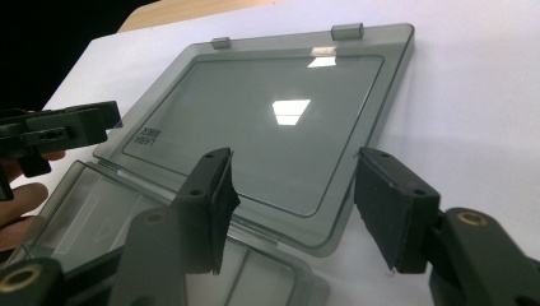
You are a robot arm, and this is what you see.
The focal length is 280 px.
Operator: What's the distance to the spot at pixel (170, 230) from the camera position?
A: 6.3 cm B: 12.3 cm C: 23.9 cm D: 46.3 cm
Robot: A
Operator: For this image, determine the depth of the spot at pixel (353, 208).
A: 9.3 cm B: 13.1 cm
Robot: B
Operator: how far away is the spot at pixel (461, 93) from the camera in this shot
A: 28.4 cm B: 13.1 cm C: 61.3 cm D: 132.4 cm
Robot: B
